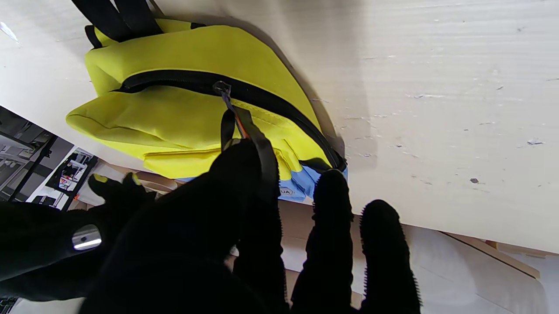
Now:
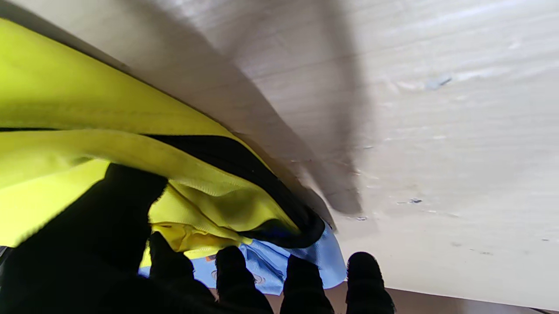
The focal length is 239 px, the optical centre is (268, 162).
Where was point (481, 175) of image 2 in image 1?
[428, 135]
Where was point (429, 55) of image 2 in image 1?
[416, 88]
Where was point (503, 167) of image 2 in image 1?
[437, 132]
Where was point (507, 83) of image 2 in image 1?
[439, 101]
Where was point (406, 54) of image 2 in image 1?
[409, 87]
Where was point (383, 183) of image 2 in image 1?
[385, 134]
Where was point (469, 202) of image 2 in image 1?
[422, 148]
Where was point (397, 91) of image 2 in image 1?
[403, 97]
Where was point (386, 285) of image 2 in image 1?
hidden
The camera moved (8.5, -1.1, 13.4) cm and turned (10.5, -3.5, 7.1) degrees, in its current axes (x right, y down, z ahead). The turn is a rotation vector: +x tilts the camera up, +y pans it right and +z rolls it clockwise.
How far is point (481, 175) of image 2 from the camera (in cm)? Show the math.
Match in image 1: (428, 135)
Lens distortion: small
Corrected for the turn = (428, 135) rotated by (-10.5, 3.5, -7.1) degrees = (446, 157)
Disparity in x = 446 - 481 = -35 px
Pixels from centre = 446 - 268 = 178 px
Depth = (focal length * move right - pixels from centre * move ahead) / disparity = (239 * 8.5 - 178 * 13.4) / (-35) = (2031.5 - 2385.2) / (-35) = -353.7 / (-35) = 10.1 cm
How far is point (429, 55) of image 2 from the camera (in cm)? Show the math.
Match in image 1: (416, 88)
Lens distortion: small
Corrected for the turn = (416, 88) rotated by (-10.5, 3.5, -7.1) degrees = (422, 114)
Disparity in y = 114 - 55 = 59 px
Pixels from centre = 114 - 162 = -48 px
Depth = (focal length * move down - pixels from centre * move ahead) / disparity = (239 * (-1.1) - (-48) * 13.4) / 59 = (-262.9 - (-643.2)) / 59 = 380.3 / 59 = 6.4 cm
